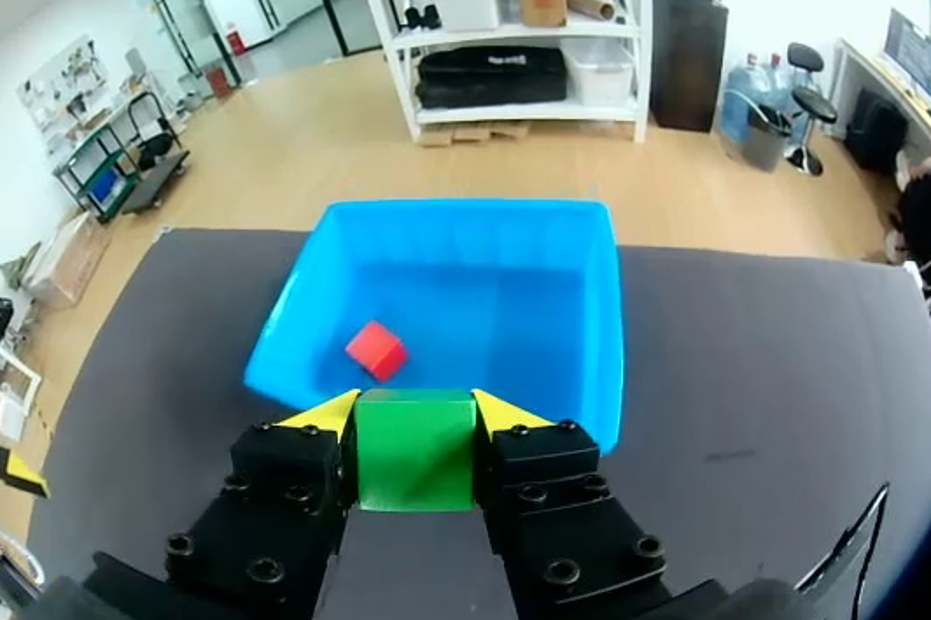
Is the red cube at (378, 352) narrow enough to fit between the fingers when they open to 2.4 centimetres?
Nope
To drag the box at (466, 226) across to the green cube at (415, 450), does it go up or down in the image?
down
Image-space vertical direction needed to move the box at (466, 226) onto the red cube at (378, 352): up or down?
down
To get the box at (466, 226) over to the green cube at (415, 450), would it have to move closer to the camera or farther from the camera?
closer
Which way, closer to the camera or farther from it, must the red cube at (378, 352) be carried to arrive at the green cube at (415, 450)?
closer
